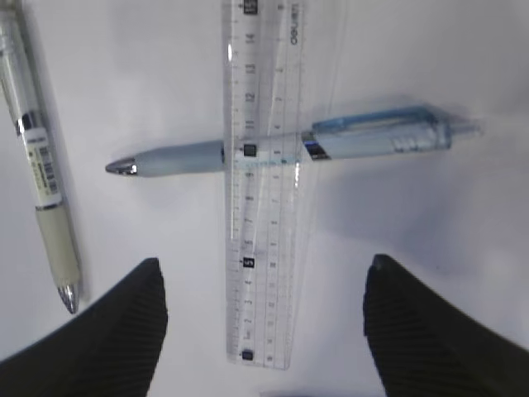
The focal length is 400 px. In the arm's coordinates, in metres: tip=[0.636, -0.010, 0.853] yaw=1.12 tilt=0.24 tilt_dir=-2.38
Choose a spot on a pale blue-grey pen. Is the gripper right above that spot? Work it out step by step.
Pale blue-grey pen: pixel (190, 158)
Where the gripper would land: (287, 202)
Offset right in the image ≈ -0.041 m
Offset up in the image ≈ 0.018 m
Image right, in the arm's axes = (cos(yaw), sin(yaw)) = (cos(1.12), sin(1.12)) = (0.436, 0.900)
Image up, in the arm's axes = (-sin(yaw), cos(yaw)) = (-0.900, 0.436)
Move = offset right × image right + offset up × image up = -0.041 × (0.436, 0.900) + 0.018 × (-0.900, 0.436) = (-0.034, -0.029) m
Goal = tip + move = (0.636, -0.010) + (-0.034, -0.029) = (0.602, -0.039) m
Length of the move = √((-0.034)² + (-0.029)²) = 0.045 m
Lined up (within 0.02 m)? 0.045 ≥ 0.02, so no
